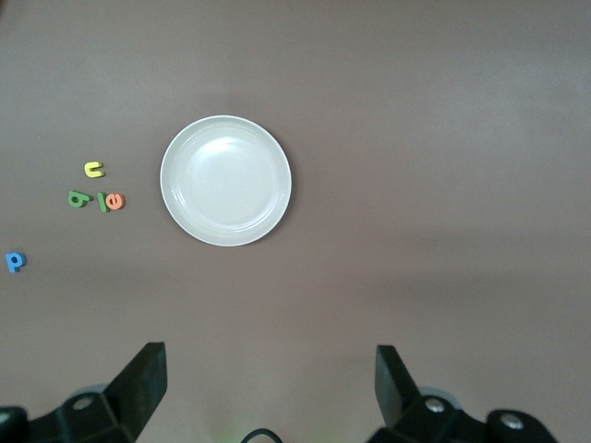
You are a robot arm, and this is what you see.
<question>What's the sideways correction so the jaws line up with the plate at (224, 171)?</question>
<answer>About 99 mm to the left.</answer>
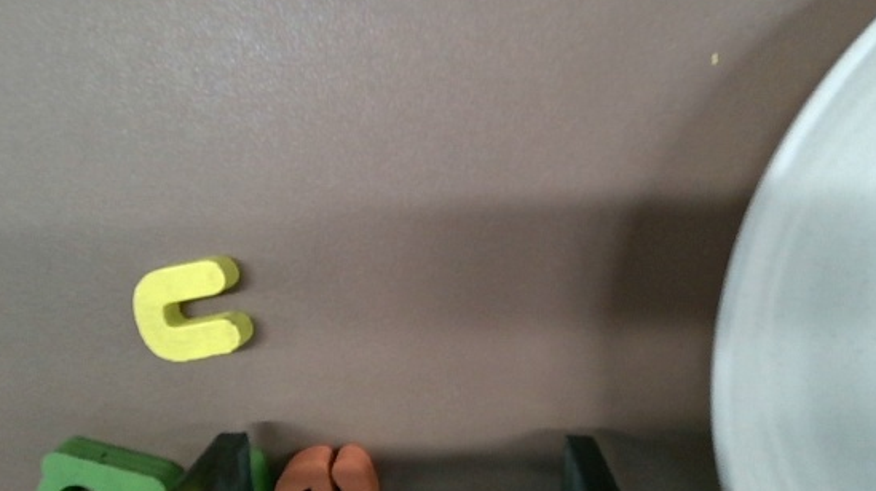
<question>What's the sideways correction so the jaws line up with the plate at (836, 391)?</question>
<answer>About 99 mm to the right.</answer>
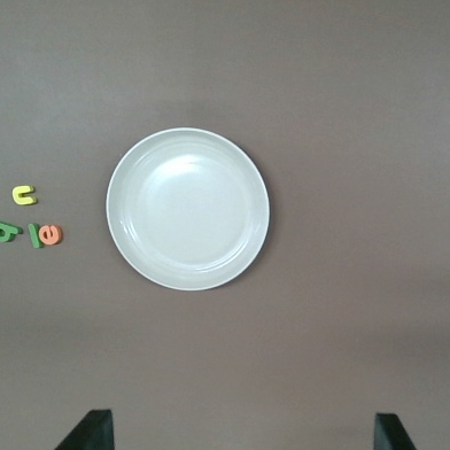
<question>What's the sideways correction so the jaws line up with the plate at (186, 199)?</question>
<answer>About 99 mm to the left.</answer>
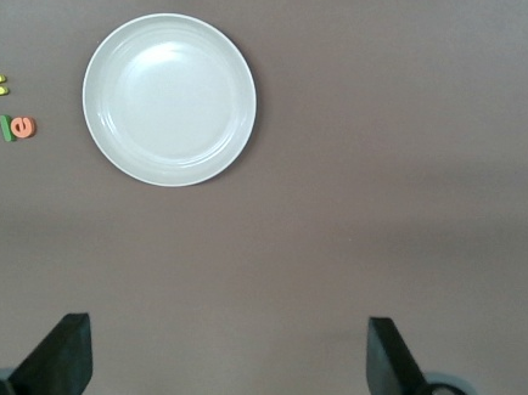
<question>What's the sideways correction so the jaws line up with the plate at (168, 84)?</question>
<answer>About 99 mm to the left.</answer>
